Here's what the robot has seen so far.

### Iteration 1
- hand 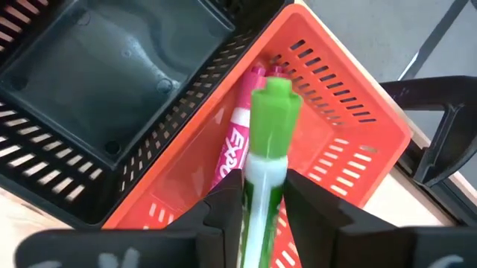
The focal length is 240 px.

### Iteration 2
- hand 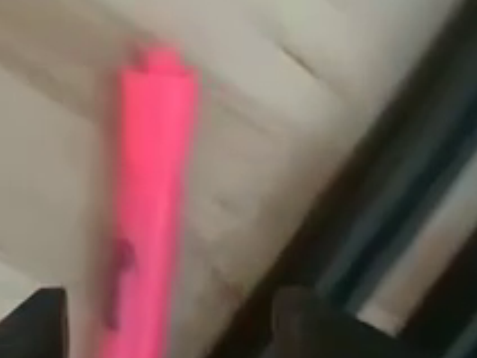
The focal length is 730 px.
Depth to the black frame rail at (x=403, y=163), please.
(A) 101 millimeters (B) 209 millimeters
(B) 209 millimeters
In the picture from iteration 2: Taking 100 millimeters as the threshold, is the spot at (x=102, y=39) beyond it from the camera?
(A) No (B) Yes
(B) Yes
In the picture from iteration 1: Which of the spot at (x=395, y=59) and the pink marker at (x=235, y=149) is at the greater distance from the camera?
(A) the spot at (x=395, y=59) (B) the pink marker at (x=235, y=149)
(A) the spot at (x=395, y=59)
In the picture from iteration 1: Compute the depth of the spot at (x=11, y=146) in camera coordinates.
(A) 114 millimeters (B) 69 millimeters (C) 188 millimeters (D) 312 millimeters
(A) 114 millimeters
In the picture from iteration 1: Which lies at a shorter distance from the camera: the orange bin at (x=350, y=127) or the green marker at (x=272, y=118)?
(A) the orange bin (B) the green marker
(B) the green marker
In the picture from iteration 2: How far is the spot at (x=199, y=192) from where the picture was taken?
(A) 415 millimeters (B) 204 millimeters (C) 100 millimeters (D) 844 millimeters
(B) 204 millimeters
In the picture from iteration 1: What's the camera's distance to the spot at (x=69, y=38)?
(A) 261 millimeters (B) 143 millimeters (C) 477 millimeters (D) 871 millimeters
(B) 143 millimeters
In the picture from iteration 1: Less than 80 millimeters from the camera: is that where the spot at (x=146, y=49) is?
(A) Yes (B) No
(B) No
